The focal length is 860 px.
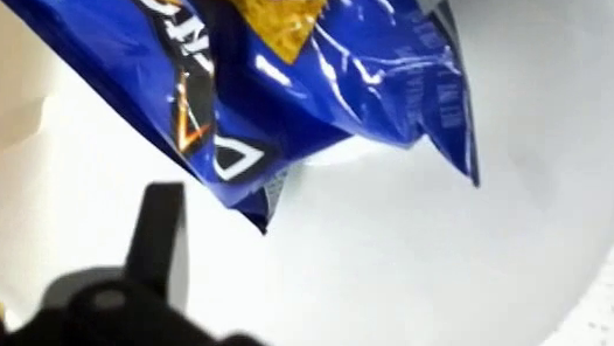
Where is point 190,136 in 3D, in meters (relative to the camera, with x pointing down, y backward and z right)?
(-0.008, -0.187, -0.026)

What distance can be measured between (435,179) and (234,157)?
124 millimetres

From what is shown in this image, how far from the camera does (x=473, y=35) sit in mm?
273

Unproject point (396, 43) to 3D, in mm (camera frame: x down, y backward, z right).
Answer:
(-27, -178, 18)

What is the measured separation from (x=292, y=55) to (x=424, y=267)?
0.13 meters

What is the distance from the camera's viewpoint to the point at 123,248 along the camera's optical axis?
307mm

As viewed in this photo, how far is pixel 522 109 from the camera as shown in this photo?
10.45 inches

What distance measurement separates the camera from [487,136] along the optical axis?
28.0 centimetres

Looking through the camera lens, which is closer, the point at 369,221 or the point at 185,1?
the point at 185,1

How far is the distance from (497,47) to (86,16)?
0.14 m

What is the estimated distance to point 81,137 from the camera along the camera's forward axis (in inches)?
12.03

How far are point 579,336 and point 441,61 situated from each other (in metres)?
0.17

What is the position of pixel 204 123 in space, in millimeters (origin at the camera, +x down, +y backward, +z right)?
(-11, -184, -22)

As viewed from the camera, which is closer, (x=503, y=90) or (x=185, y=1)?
(x=185, y=1)

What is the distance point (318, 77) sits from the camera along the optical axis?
18.4 centimetres

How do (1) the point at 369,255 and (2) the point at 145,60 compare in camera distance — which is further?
(1) the point at 369,255

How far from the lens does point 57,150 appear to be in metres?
0.30

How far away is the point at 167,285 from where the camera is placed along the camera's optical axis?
12.8 centimetres

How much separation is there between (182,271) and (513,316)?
14.5cm

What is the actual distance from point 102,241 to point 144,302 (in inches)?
7.53

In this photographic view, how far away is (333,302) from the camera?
0.30 meters
